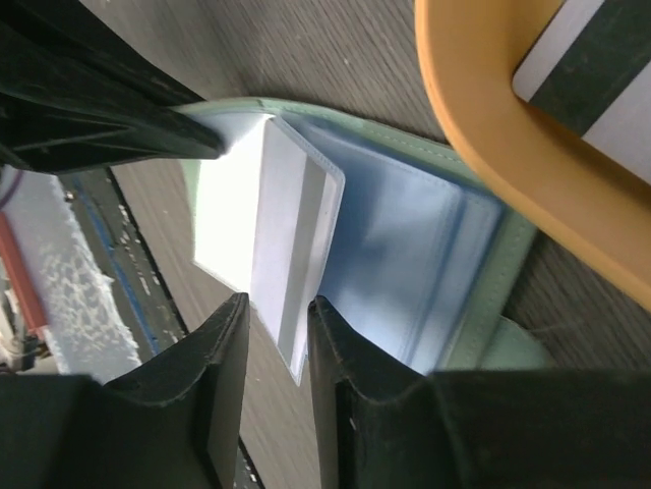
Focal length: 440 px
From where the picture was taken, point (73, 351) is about 57 cm away.
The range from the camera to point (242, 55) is 18 cm.
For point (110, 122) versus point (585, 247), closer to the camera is point (585, 247).
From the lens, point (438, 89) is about 8 cm away.
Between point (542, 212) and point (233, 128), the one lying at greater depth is point (233, 128).
